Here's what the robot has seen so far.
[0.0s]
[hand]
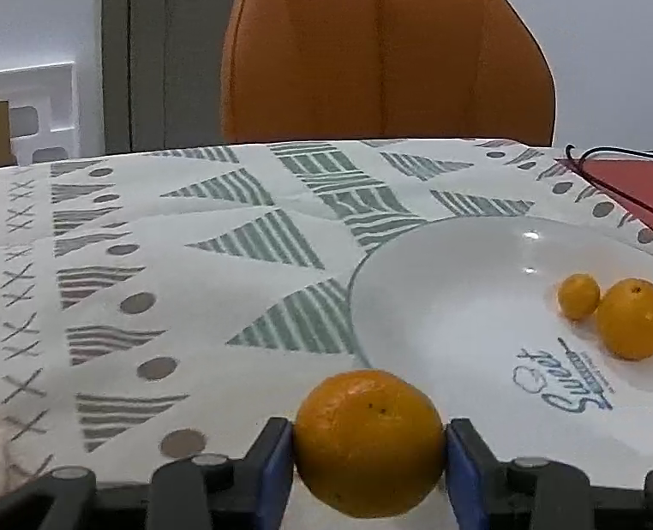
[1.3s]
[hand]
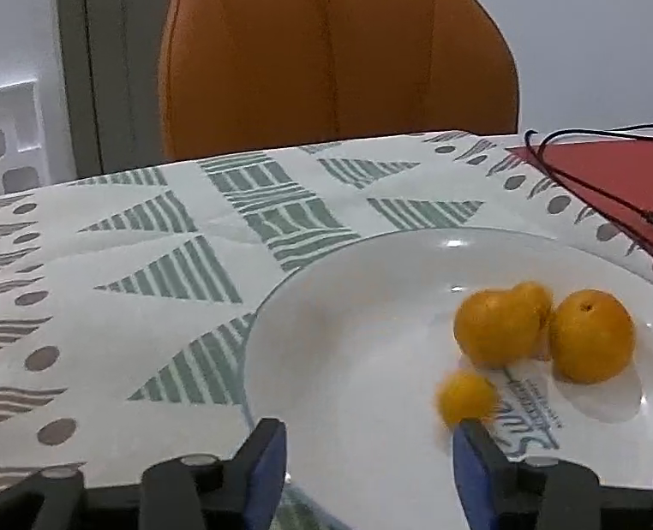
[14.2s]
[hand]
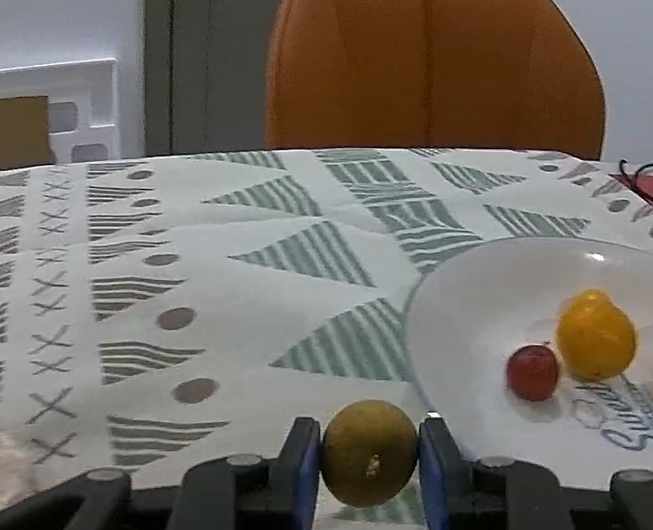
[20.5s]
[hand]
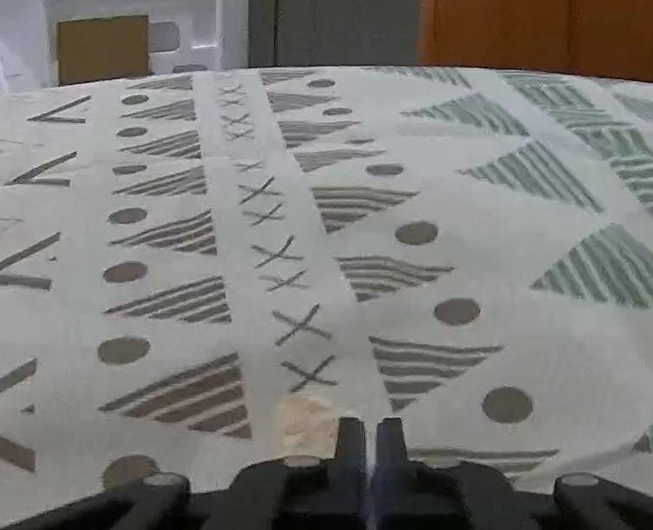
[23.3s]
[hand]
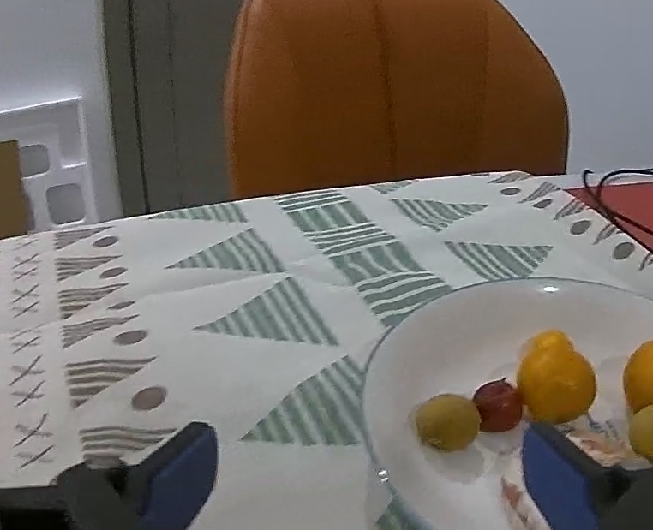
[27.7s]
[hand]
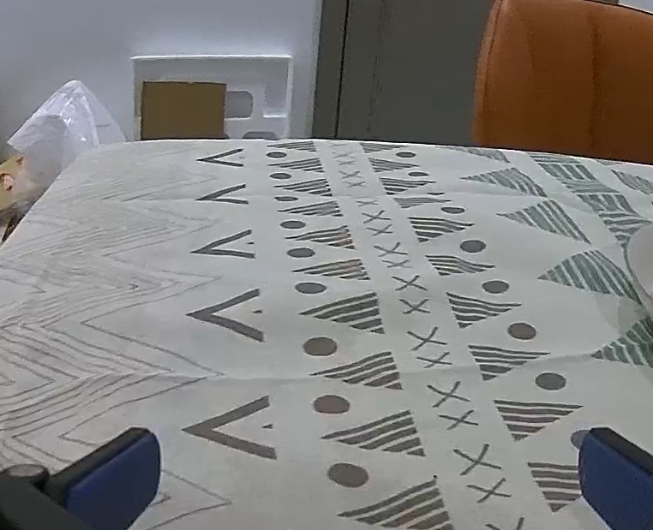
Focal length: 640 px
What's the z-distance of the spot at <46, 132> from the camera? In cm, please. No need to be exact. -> 154 cm
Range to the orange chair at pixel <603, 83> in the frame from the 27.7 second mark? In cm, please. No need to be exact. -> 89 cm
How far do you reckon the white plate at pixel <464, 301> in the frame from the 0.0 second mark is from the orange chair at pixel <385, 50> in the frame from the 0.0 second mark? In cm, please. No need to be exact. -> 56 cm
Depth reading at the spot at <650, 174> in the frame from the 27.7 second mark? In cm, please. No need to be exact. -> 64 cm
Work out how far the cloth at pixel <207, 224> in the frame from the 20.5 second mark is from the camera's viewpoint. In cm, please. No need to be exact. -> 28 cm
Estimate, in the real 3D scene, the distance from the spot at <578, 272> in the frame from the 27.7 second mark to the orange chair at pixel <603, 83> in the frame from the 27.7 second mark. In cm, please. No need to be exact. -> 60 cm
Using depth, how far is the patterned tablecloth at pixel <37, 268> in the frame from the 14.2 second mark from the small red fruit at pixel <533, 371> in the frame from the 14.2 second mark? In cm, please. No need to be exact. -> 26 cm
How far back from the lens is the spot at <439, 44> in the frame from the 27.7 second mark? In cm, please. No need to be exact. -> 173 cm
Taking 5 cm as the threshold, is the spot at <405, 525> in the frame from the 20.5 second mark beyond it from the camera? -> Yes
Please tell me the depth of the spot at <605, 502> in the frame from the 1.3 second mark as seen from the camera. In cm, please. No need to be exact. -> 9 cm
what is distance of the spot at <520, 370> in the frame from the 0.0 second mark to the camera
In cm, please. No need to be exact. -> 29 cm
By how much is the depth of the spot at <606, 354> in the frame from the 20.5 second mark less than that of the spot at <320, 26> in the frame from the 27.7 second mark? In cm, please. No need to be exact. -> 146 cm
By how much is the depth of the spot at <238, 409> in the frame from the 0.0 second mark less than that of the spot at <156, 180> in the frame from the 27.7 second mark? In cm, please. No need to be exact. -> 27 cm
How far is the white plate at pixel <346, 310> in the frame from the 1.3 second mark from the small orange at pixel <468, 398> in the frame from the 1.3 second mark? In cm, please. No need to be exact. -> 7 cm
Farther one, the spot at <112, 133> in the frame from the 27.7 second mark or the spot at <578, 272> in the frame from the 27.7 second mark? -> The spot at <112, 133> in the frame from the 27.7 second mark
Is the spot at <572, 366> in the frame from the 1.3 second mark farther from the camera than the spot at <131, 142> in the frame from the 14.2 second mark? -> No
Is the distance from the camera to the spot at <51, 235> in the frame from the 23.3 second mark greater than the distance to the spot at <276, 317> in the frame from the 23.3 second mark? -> Yes
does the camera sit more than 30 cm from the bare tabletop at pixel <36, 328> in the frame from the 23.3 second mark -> Yes
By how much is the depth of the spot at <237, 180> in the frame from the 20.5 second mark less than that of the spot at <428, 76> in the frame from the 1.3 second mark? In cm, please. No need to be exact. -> 49 cm
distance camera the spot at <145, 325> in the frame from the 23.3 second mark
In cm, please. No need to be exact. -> 35 cm
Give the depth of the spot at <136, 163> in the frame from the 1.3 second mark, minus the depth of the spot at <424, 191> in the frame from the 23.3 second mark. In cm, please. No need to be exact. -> 113 cm
